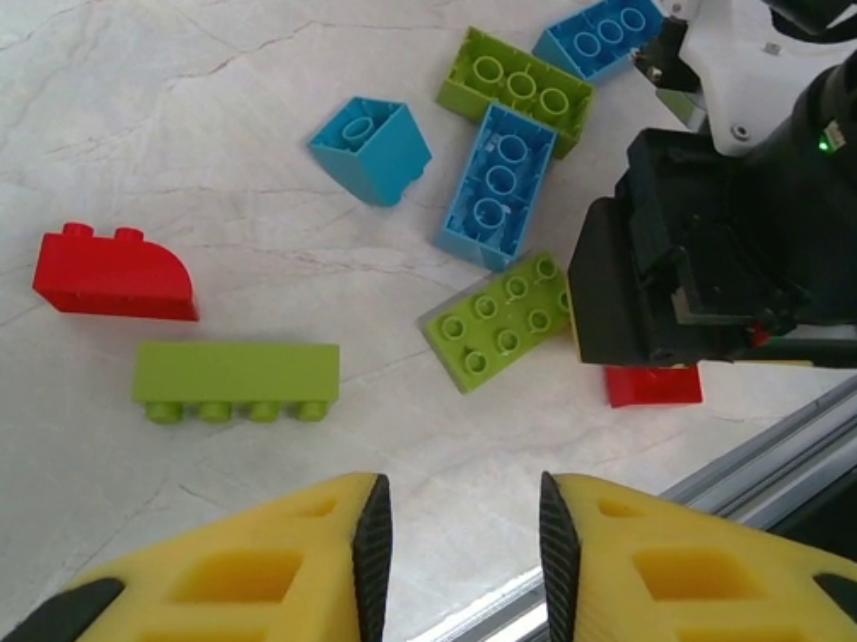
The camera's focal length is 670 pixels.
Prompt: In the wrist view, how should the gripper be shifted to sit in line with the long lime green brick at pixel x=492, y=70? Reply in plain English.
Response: The lateral and vertical move bringing the gripper in line with the long lime green brick at pixel x=492, y=70 is 1.3 centimeters to the right and 1.7 centimeters up.

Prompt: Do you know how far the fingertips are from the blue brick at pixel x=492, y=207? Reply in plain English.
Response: Right now, the blue brick at pixel x=492, y=207 is 18.7 centimeters from the gripper tips.

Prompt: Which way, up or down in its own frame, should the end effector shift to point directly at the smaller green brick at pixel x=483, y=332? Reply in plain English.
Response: For pointing at the smaller green brick at pixel x=483, y=332, the required vertical shift in gripper coordinates is down.

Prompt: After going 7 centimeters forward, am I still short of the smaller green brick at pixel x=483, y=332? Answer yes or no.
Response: Yes

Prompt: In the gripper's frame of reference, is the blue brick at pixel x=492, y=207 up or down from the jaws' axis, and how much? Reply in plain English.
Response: The TCP, moving up or down in the gripper's own frame to center on the blue brick at pixel x=492, y=207, needs to go 2.9 centimeters down.

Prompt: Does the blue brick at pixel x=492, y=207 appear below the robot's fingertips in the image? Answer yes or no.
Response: No.

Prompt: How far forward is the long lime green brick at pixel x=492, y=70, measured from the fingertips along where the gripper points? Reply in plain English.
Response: Along the gripper's pointing direction, the long lime green brick at pixel x=492, y=70 lies ahead of the fingertips by 23.2 centimeters.

